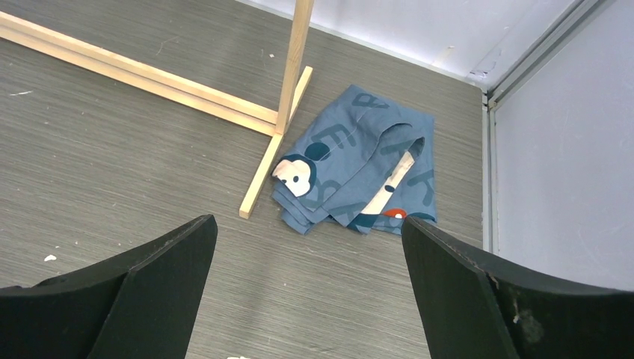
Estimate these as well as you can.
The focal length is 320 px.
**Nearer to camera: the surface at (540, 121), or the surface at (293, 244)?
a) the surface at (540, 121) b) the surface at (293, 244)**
b

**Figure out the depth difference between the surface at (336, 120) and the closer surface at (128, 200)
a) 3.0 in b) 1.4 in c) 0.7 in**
a

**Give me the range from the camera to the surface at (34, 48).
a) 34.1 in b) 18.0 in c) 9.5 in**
b

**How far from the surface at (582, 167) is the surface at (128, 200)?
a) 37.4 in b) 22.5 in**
b

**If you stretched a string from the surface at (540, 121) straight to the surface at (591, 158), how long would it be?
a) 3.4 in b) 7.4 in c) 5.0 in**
c

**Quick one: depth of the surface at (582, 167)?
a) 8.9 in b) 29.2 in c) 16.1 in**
c

